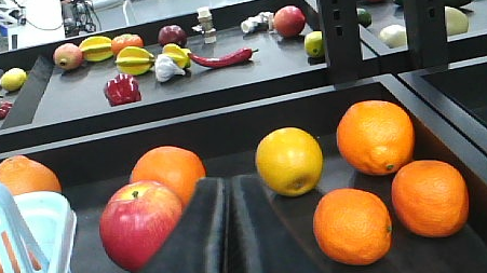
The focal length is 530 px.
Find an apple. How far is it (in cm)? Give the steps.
Pixel: (143, 213)
Endpoints: (110, 257), (162, 185)
Span in the image = √((162 − 110)² + (257 − 185)²) = 89 px
True span ≈ 9.2 cm
Depth = focal length × true span / span in the image = 530 × 9.2 / 89 = 54.8 cm
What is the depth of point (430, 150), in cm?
63.8
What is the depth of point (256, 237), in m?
0.089
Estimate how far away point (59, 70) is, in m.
1.554
